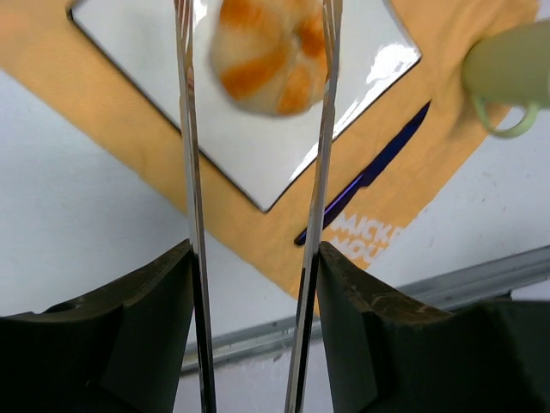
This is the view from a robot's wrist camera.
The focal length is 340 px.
Along the approach axis only, how far from the fingertips to the twisted bread roll at pixel (268, 58)? No need to be exact. Answer in a sentence.
Measured along the approach axis, the fingertips are short of the twisted bread roll at pixel (268, 58) by 16 cm.
How far off is the plate at pixel (260, 151) from the hand's fingertips? No need to be exact. Answer in a sentence.
Measured at the fingertips, my distance to the plate at pixel (260, 151) is 18 cm.
